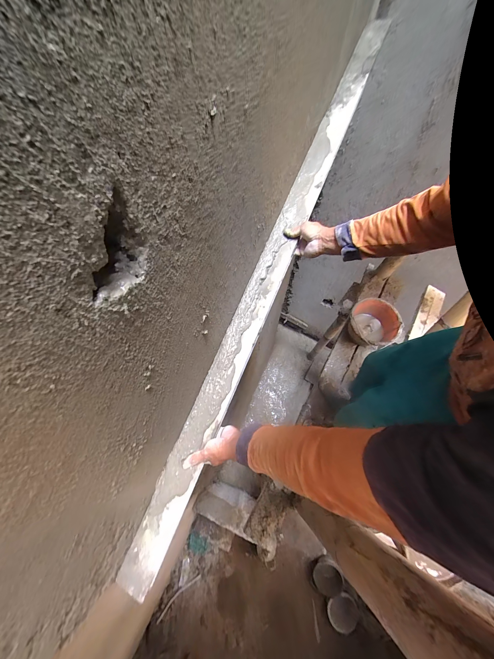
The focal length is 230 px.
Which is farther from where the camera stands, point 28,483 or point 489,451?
point 28,483

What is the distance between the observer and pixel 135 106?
15.5cm

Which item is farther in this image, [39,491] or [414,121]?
[414,121]

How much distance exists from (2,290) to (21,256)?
0.071 ft

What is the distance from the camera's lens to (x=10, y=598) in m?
0.225

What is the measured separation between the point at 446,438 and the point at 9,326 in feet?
1.016

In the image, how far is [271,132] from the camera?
387 millimetres

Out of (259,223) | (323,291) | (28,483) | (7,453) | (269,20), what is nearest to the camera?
(7,453)

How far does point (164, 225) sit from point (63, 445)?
0.231 m

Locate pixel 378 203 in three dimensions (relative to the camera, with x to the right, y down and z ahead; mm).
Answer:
(761, -730, 1339)

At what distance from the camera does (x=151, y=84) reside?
159mm

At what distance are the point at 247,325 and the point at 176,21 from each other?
1.548 ft

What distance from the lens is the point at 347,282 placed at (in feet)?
6.382

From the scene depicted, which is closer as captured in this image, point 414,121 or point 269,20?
point 269,20

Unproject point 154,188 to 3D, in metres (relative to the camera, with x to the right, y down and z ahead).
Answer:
(-0.079, -0.121, 0.198)

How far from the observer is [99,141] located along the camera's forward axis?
0.144 meters

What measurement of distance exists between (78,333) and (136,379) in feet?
0.385

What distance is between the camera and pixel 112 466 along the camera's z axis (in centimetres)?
31.3

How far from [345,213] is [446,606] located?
5.612 ft

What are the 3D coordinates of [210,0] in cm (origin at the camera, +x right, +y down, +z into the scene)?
(-2.8, -25.4, 17.8)

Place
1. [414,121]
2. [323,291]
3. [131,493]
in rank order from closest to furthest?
1. [131,493]
2. [414,121]
3. [323,291]

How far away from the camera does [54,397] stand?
18.6 centimetres

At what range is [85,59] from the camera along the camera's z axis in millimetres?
121
